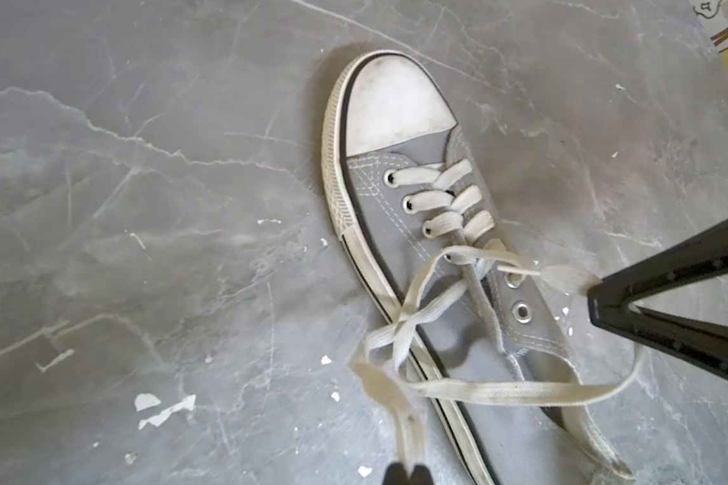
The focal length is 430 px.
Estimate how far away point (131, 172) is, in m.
0.209
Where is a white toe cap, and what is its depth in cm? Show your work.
Position in the image: (399, 110)
Edge pixels: (378, 57), (401, 141)
Apparent size = sqrt((401 - 378)^2 + (141 - 57)^2) = 87 px
Real size ≈ 4.6 cm
Distance from the camera = focal length * real size / apparent size = 430 * 4.6 / 87 = 22.7 cm
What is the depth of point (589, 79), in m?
0.365
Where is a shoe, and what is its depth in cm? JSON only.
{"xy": [480, 344], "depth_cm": 22.2}
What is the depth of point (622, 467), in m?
0.204
